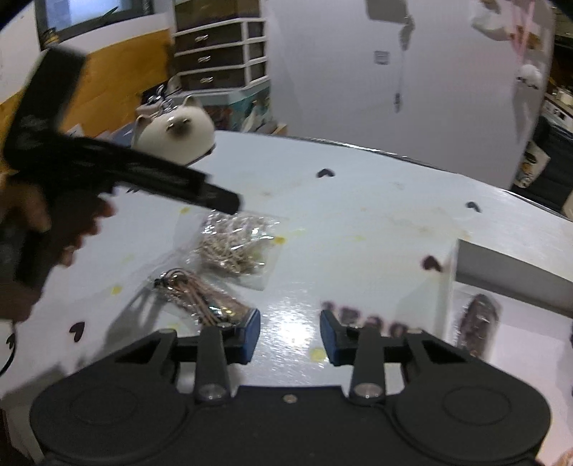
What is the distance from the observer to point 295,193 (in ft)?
1.295

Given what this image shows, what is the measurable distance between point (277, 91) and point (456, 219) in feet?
3.330

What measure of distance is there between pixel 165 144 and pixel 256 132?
0.711 metres

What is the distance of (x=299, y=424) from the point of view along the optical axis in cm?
4.6

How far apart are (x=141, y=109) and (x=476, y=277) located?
132.0cm

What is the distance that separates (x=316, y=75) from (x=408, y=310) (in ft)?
3.392

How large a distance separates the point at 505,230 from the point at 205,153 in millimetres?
574

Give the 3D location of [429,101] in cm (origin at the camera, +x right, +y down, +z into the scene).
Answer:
(53.1, -57.2, 81.8)

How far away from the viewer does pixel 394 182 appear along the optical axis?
0.407 meters

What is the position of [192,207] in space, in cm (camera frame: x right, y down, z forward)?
(-15.3, -6.4, 38.4)

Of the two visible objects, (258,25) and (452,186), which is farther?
(258,25)

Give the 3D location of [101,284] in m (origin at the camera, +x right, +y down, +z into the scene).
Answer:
(-0.259, 0.048, 0.291)

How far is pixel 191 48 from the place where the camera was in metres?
0.771

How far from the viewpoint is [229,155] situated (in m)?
0.488

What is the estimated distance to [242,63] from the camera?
79.1 centimetres

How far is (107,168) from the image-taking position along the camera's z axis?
0.413 ft

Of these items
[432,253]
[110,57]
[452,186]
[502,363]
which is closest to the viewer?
[502,363]

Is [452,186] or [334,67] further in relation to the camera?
[334,67]

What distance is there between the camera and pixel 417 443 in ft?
0.120

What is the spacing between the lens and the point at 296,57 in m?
0.899

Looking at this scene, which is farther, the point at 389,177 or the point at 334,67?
the point at 334,67

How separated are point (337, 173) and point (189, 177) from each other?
12.51 inches

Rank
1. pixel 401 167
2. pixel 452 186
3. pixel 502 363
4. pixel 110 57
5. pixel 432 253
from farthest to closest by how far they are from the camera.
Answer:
1. pixel 110 57
2. pixel 401 167
3. pixel 452 186
4. pixel 432 253
5. pixel 502 363
